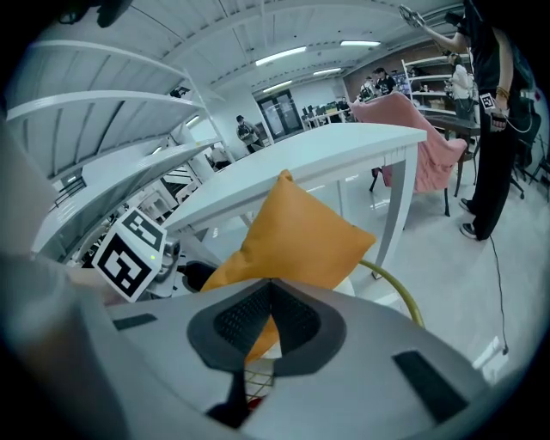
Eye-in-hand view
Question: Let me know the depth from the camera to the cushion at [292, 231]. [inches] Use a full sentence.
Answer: The camera sees the cushion at [292, 231] at a depth of 5.7 in.

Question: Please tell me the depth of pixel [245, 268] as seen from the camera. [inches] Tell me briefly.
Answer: Pixel [245, 268] is at a depth of 5.5 in.

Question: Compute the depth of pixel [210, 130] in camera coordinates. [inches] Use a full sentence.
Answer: From the viewpoint of this photo, pixel [210, 130] is 154.2 in away.

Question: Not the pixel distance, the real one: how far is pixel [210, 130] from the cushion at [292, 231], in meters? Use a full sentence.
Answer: A straight line from pixel [210, 130] to the cushion at [292, 231] would be 5.438 m long.

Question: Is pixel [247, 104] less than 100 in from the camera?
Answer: no

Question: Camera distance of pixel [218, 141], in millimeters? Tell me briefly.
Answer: The z-distance from the camera to pixel [218, 141] is 1194 mm.

